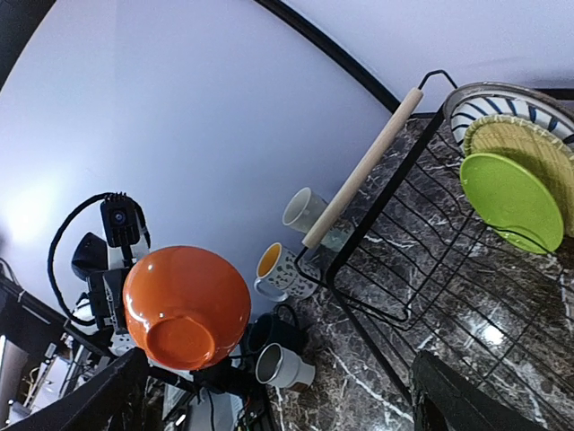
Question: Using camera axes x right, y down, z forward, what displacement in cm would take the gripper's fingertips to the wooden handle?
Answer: (12.9, -14.5, 25.2)

